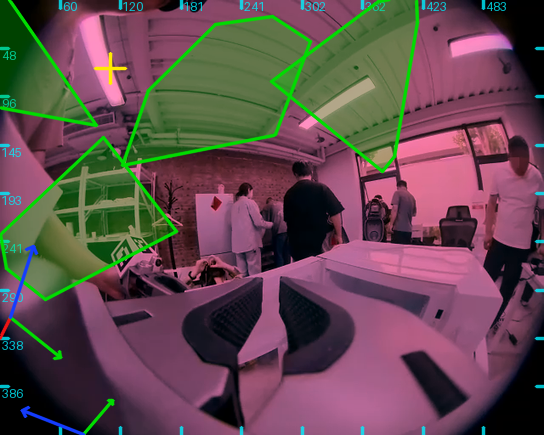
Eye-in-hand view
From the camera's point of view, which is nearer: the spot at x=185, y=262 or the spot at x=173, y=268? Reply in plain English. Between the spot at x=185, y=262 and the spot at x=173, y=268, the one more in the foreground is the spot at x=173, y=268.
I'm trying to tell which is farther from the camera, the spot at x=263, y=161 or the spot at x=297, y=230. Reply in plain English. Of the spot at x=263, y=161 and the spot at x=297, y=230, the one with the larger depth is the spot at x=263, y=161.
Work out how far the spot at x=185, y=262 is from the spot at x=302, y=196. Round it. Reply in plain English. From the spot at x=185, y=262 to the spot at x=302, y=196 it is 2.3 metres.
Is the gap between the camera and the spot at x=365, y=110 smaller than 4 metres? Yes
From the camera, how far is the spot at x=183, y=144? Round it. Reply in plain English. The spot at x=183, y=144 lies at roughly 1.8 metres from the camera.
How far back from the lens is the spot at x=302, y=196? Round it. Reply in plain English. Measured from the camera, the spot at x=302, y=196 is 1.2 metres away.
